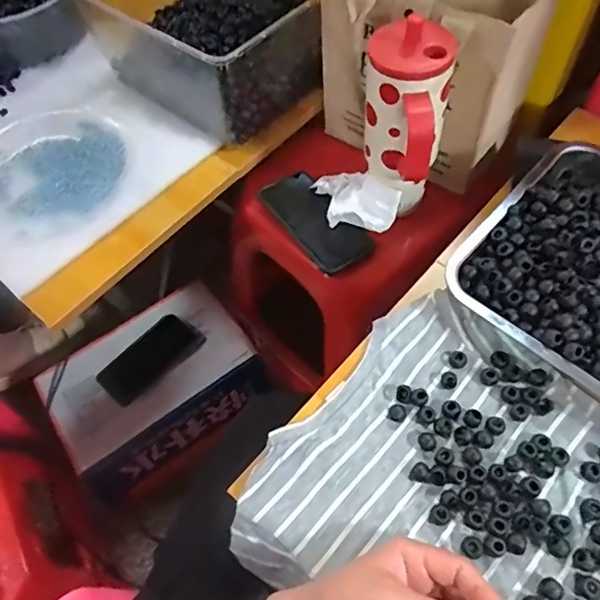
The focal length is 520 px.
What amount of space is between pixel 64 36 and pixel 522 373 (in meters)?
0.783

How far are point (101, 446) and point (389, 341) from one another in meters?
0.525

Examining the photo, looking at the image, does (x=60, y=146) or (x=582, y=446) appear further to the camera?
(x=60, y=146)

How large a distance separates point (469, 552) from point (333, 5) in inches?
22.35

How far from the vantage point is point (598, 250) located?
0.465 m

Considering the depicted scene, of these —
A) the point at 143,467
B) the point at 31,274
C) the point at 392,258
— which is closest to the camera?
the point at 31,274

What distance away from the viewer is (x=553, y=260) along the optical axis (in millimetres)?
455

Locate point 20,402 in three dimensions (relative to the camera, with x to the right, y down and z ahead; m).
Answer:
(-0.556, 0.205, 1.050)

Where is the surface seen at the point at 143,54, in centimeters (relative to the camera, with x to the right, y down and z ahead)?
(-21.3, -33.5, 71.9)

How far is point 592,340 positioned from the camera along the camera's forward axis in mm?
429

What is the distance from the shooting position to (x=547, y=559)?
15.32 inches

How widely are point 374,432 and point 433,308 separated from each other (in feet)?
0.440

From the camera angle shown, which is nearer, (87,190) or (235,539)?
(235,539)

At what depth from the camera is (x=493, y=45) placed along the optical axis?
52.5 cm

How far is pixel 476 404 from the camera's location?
45.4 cm

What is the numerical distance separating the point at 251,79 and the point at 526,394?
513mm

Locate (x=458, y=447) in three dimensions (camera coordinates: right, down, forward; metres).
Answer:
(0.131, 0.121, 0.430)

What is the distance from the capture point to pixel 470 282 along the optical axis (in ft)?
1.584

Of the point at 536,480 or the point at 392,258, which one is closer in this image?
the point at 536,480

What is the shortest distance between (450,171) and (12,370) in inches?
34.49

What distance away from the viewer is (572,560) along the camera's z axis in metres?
0.385

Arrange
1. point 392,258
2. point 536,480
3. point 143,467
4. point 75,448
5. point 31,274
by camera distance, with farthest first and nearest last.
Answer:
1. point 143,467
2. point 75,448
3. point 392,258
4. point 31,274
5. point 536,480

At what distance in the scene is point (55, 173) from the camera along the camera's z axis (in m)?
0.653
